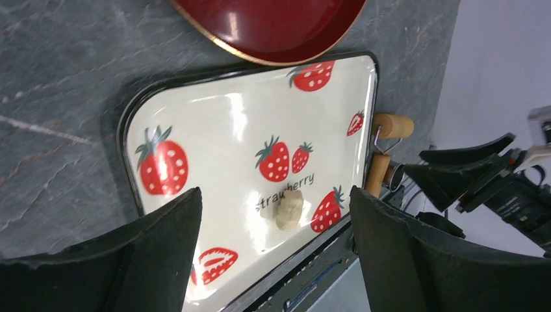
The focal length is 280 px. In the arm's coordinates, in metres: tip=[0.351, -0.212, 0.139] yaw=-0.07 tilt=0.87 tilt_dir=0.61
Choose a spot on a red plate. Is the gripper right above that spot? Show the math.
Red plate: at (278, 32)
Spot straight below the gripper: (175, 138)
Error right in the image: about 0.114 m
Error up in the image: about 0.084 m
Image right, in the arm's axes = (cos(yaw), sin(yaw)) = (cos(-0.07), sin(-0.07)) = (0.998, -0.070)
Image up, in the arm's axes = (-sin(yaw), cos(yaw)) = (0.070, 0.998)
Move = error right * image right + error up * image up = 0.114 * (0.998, -0.070) + 0.084 * (0.070, 0.998) = (0.120, 0.076) m
New position = tip + move = (0.351, -0.212) + (0.120, 0.076) = (0.471, -0.136) m
Distance to move = sqrt(0.120^2 + 0.076^2) = 0.142 m
Lined up (within 0.02 m)? 0.142 >= 0.02, so no
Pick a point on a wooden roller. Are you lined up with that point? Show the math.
Wooden roller: at (398, 126)
Spot straight below the gripper: (175, 138)
Error right in the image: about 0.361 m
Error up in the image: about -0.053 m (as if seen from straight overhead; perspective puts the point's pixel above the landing spot)
Image right, in the arm's axes = (cos(yaw), sin(yaw)) = (cos(-0.07), sin(-0.07)) = (0.998, -0.070)
Image up, in the arm's axes = (-sin(yaw), cos(yaw)) = (0.070, 0.998)
Move = error right * image right + error up * image up = 0.361 * (0.998, -0.070) + (-0.053) * (0.070, 0.998) = (0.357, -0.078) m
New position = tip + move = (0.351, -0.212) + (0.357, -0.078) = (0.708, -0.290) m
Distance to move = sqrt(0.357^2 + (-0.078)^2) = 0.365 m
Lined up (within 0.02 m)? 0.365 >= 0.02, so no
